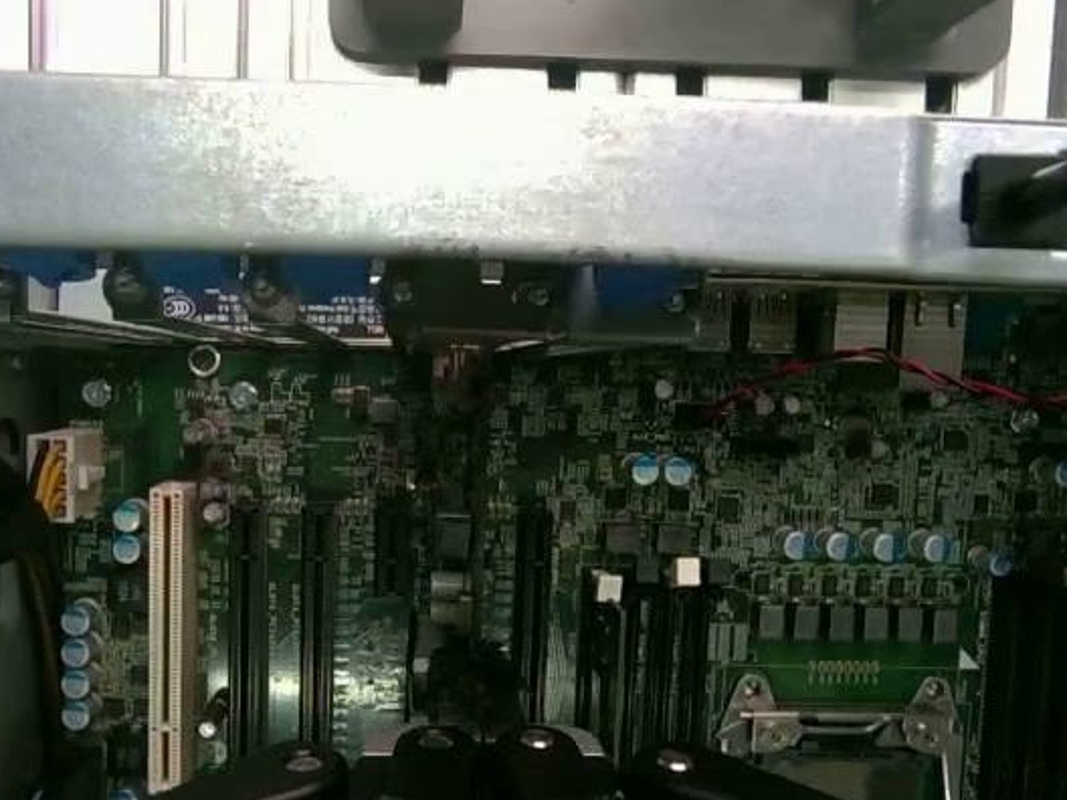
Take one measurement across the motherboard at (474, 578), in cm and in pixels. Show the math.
True span ≈ 27.4 cm
Opposite edges: (65, 561), (993, 601)
Span in the image = √((993 − 65)² + (601 − 561)²) = 929 px
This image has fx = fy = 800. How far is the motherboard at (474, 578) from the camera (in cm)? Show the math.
Depth = focal length × true span ÷ span in the image = 800 × 27.4 ÷ 929 = 23.6 cm
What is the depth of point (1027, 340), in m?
0.230
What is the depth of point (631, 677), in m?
0.231
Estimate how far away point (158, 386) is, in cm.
22.7
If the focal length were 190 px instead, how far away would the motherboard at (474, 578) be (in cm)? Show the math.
Depth = focal length × true span ÷ span in the image = 190 × 27.4 ÷ 929 = 5.6 cm
